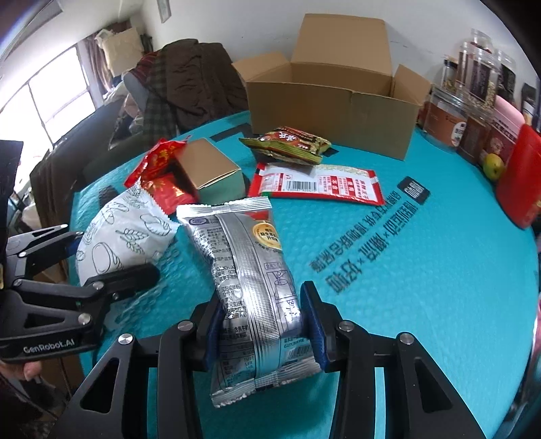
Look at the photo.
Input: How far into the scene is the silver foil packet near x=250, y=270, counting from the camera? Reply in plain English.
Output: 97 mm.
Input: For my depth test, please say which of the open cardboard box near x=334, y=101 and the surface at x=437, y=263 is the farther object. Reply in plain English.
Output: The open cardboard box near x=334, y=101 sits farther back.
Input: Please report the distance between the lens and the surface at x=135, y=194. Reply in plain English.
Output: 132 mm or so.
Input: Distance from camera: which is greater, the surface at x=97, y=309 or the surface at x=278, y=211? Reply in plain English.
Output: The surface at x=278, y=211 is further away.
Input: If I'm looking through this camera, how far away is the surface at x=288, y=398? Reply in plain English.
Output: I'd say 98 mm.
